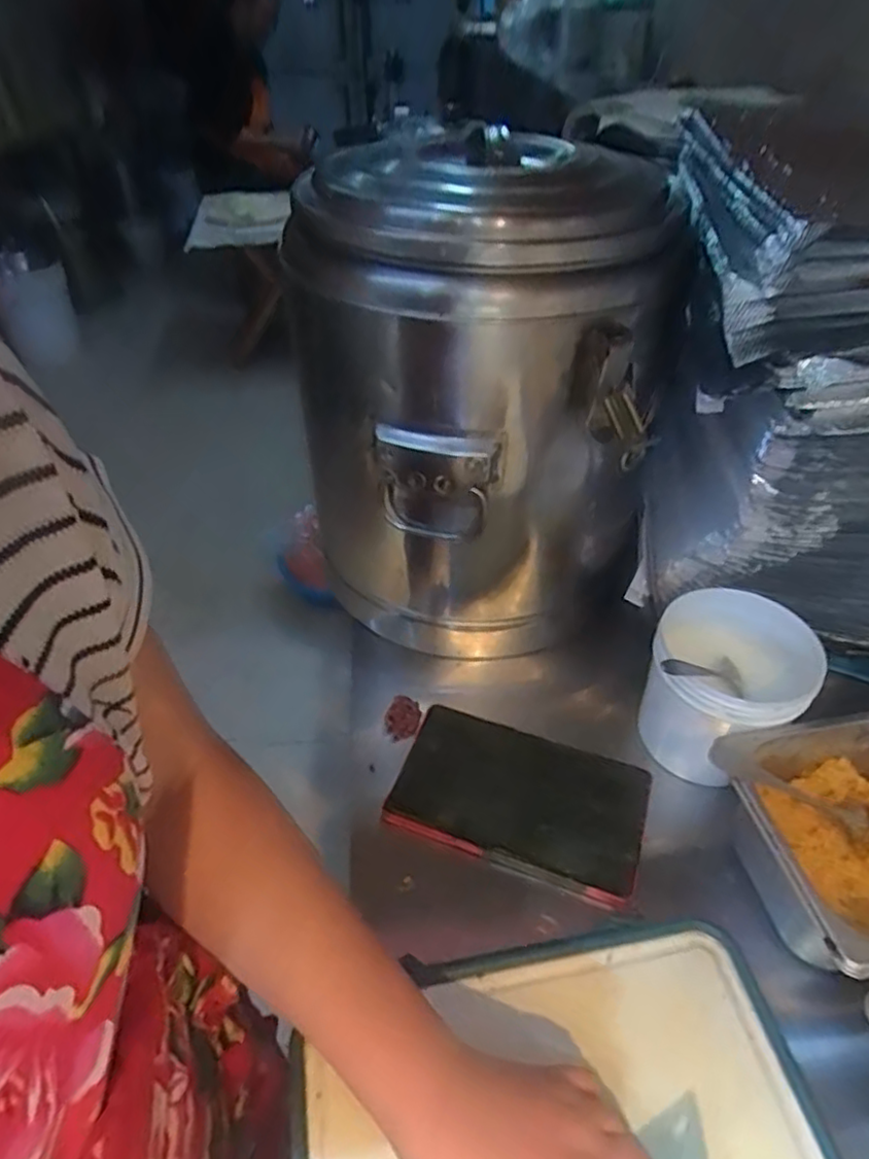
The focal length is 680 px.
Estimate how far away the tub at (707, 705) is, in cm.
56.7
